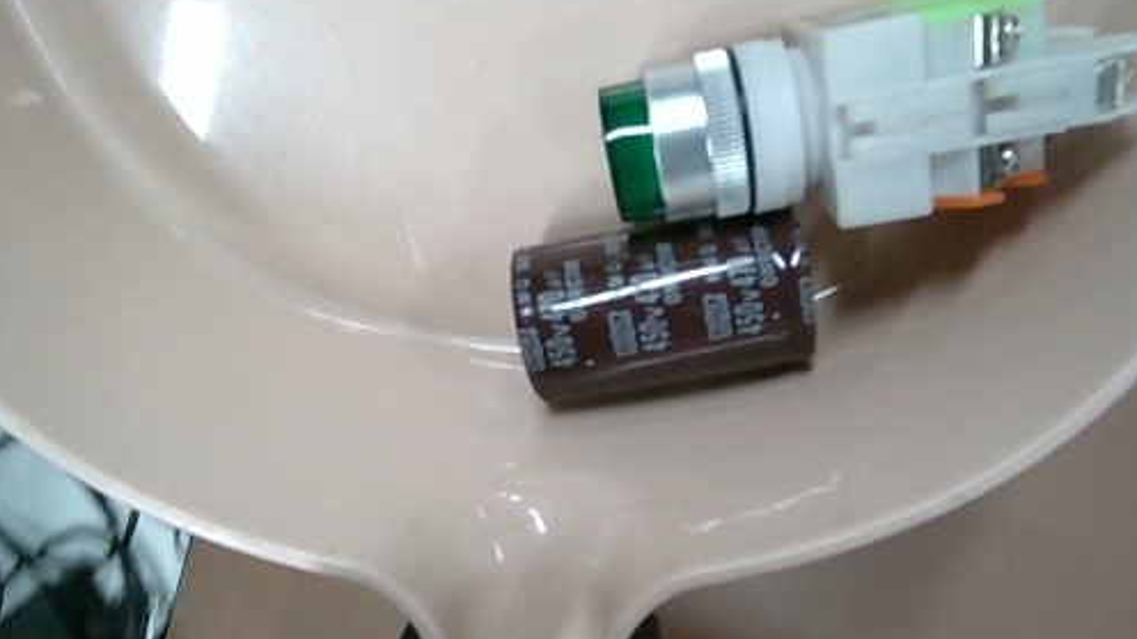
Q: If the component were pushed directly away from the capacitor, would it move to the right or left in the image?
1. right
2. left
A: 1
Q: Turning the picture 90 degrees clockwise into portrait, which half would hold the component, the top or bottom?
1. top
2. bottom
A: 2
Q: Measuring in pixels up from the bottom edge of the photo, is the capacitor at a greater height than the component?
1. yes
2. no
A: 2
